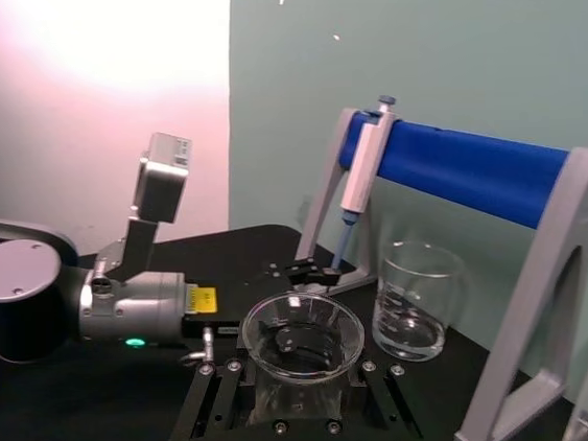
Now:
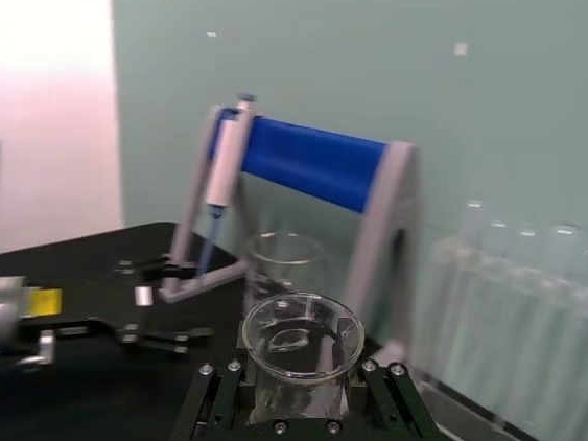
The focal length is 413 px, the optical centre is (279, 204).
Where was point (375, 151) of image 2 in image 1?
[554, 158]
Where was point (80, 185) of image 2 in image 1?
[193, 186]
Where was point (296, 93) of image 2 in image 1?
[433, 95]
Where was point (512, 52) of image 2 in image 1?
out of view
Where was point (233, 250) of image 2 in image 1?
[351, 257]
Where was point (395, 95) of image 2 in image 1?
[563, 96]
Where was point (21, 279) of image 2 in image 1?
[181, 276]
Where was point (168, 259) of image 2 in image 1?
[313, 264]
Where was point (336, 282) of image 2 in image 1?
[472, 300]
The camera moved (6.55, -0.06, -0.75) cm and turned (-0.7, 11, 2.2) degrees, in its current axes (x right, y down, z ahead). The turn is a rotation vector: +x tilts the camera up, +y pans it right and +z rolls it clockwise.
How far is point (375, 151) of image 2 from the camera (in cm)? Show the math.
In image 1: (554, 158)
Lens distortion: small
Corrected for the turn = (554, 158) rotated by (0.7, -11, -2.2) degrees = (450, 150)
Disparity in x = 450 - 375 = 75 px
Pixels from centre = 450 - 279 = 171 px
Depth = (focal length * move right - pixels from centre * move ahead) / disparity = (413 * 6.55 - 171 * (-0.75)) / 75 = (2705.15 - (-128.25)) / 75 = 2833.4 / 75 = 37.8 cm
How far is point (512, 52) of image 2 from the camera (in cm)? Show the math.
In image 1: out of view, so can't triangulate
Estimated depth ~ 36.0 cm
